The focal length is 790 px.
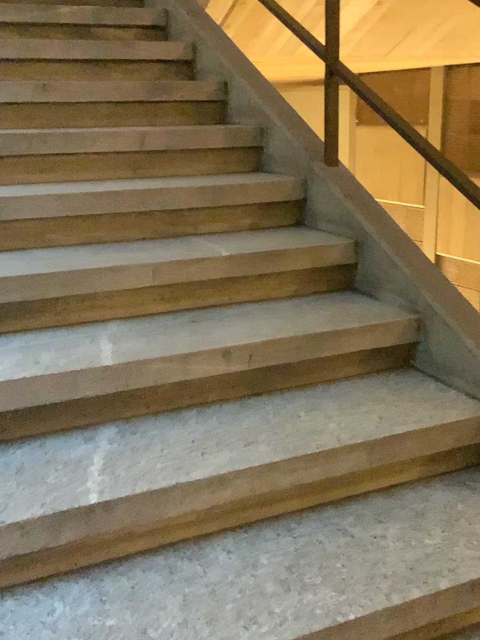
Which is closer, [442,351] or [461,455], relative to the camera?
[461,455]

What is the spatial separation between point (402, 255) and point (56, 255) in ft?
3.05

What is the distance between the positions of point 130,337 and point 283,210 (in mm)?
864

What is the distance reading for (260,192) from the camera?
8.29 feet

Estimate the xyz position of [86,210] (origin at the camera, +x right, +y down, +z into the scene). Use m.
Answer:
(-0.45, -0.32, 2.34)

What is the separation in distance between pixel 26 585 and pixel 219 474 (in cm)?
41

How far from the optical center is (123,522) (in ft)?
4.91

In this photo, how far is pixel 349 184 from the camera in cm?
245

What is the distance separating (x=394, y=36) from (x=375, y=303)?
8.48 ft

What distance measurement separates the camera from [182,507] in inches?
60.7

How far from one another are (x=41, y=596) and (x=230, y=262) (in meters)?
1.05

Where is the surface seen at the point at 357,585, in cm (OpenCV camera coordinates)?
(21, 48, 142)

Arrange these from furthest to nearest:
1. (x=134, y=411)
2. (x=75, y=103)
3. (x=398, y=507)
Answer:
(x=75, y=103)
(x=134, y=411)
(x=398, y=507)

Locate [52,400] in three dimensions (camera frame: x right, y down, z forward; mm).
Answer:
(-406, 174, 1732)

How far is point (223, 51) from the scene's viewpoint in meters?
3.14

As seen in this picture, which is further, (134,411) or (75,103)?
(75,103)

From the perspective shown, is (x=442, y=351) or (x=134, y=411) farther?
(x=442, y=351)

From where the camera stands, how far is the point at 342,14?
3.90 m

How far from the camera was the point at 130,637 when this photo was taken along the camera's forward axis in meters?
1.30

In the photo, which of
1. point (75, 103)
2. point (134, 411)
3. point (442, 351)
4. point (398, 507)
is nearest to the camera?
point (398, 507)

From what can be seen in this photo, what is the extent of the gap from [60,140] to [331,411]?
135cm

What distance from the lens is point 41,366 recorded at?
1.71 metres

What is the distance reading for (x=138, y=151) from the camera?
2658 mm
